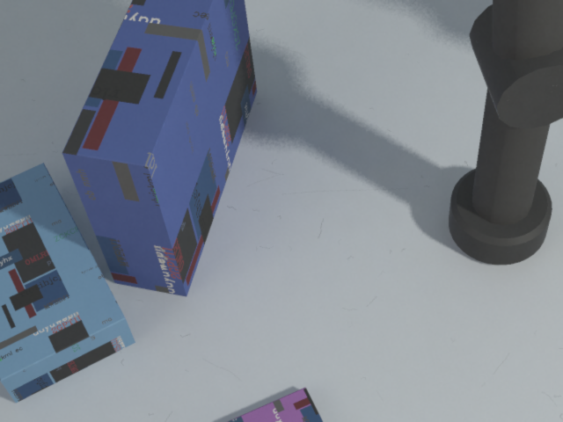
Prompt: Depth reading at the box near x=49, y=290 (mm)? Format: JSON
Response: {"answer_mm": 744}

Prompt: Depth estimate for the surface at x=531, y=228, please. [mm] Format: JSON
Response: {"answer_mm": 749}

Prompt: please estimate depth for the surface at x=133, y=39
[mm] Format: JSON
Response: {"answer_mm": 704}

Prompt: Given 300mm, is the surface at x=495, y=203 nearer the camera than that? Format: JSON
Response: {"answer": false}

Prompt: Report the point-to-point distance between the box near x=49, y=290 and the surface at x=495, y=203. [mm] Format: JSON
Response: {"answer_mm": 329}

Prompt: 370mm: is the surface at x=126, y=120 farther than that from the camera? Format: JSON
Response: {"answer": true}

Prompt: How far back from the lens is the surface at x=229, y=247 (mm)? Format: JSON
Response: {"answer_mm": 800}

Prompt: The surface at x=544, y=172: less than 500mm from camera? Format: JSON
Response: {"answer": false}

